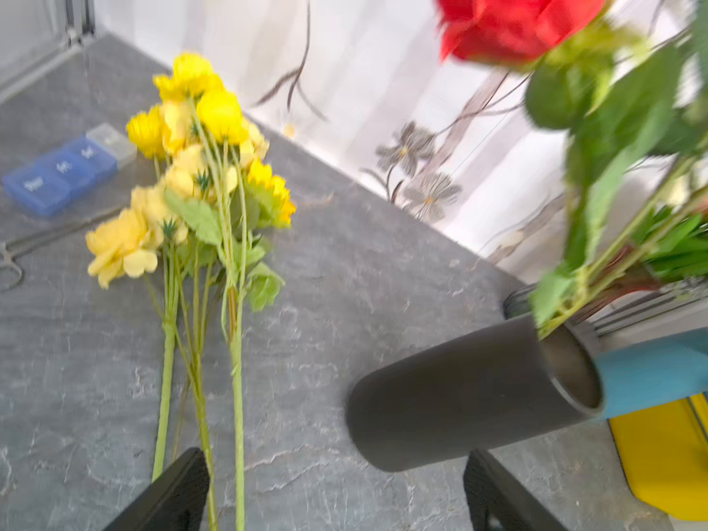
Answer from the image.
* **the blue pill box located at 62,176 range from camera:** 29 cm
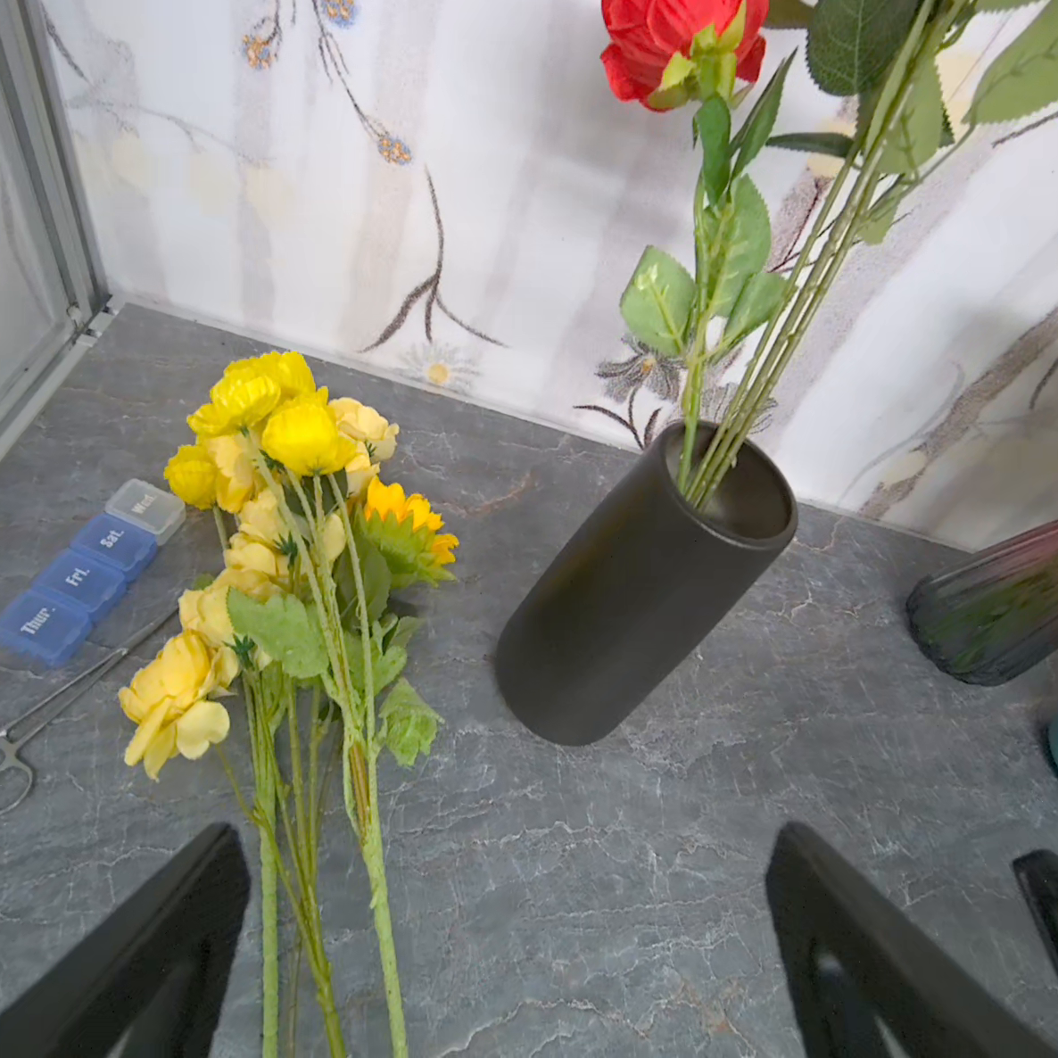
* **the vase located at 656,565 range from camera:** 27 cm
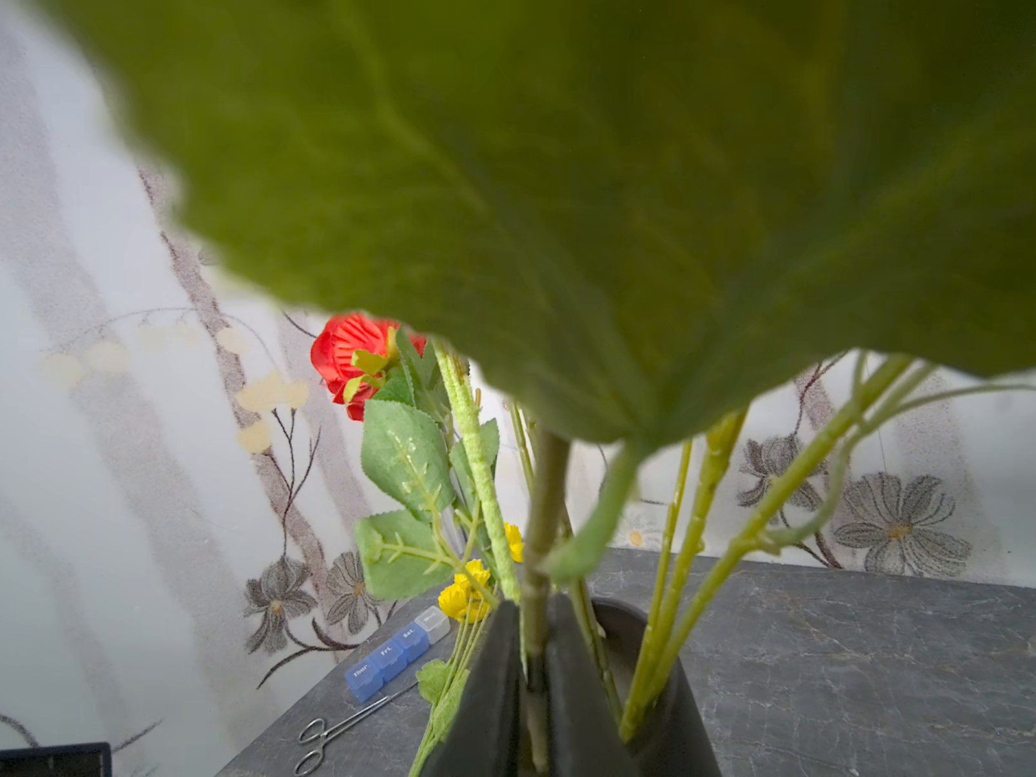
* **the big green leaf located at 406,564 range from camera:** 18 cm
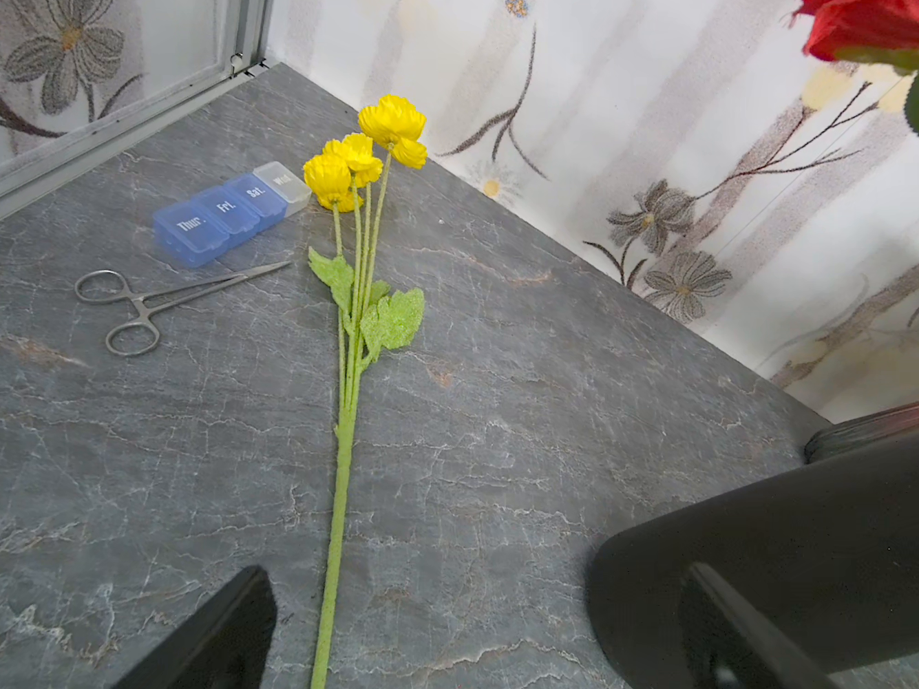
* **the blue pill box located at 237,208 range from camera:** 33 cm
